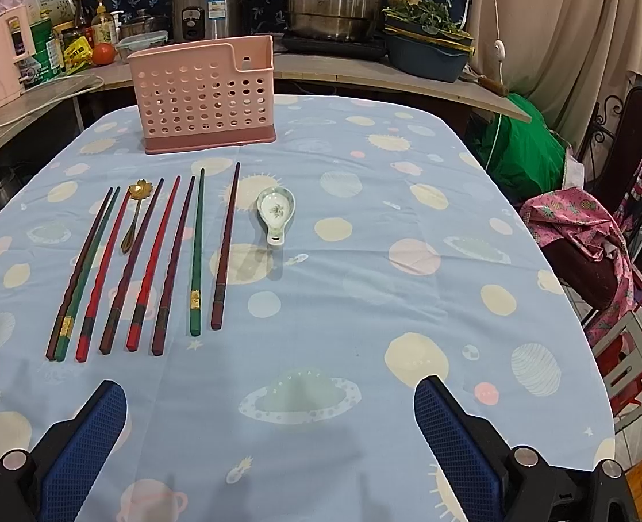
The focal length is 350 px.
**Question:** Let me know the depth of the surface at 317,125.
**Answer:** Somewhere near 531 millimetres.

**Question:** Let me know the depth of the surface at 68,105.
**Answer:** Somewhere near 631 millimetres.

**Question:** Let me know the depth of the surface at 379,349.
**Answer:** Somewhere near 245 millimetres.

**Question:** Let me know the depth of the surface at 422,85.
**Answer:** Somewhere near 731 millimetres.

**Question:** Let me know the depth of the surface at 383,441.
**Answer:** Somewhere near 195 millimetres.

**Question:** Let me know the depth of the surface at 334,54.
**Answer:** Somewhere near 855 millimetres.

